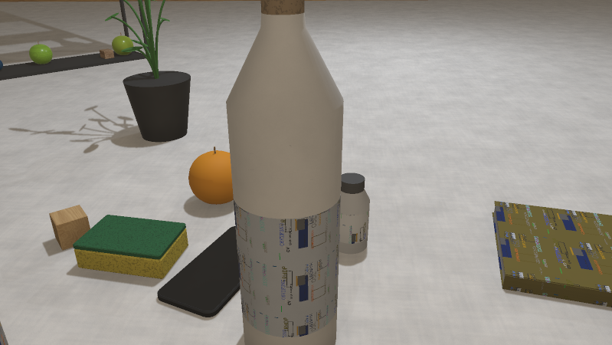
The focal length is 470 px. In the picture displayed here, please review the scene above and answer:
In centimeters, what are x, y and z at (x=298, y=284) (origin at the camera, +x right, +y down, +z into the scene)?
(-0.6, 8.9, 37.5)

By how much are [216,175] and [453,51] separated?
4.310ft

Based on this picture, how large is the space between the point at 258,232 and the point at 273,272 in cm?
3.6

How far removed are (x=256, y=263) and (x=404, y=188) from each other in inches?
16.04

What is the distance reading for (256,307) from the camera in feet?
1.29

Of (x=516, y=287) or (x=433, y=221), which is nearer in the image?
(x=516, y=287)

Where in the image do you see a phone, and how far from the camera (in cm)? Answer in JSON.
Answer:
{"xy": [206, 279], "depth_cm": 51.8}

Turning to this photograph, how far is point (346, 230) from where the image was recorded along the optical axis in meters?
0.56

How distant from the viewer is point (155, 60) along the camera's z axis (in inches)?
35.02

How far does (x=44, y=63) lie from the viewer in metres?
1.51

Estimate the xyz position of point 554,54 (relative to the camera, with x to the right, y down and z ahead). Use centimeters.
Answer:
(85.4, -40.3, 163.9)

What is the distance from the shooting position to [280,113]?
0.32m

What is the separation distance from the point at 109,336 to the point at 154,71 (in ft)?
1.89

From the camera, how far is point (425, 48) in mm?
1757

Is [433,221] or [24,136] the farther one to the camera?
[24,136]

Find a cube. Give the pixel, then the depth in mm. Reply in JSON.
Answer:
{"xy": [69, 225], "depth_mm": 576}

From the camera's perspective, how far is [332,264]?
0.39 meters

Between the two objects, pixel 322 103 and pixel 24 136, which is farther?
pixel 24 136

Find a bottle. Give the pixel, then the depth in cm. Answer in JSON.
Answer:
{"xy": [286, 187], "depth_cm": 33.7}

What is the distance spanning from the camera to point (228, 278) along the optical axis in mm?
519
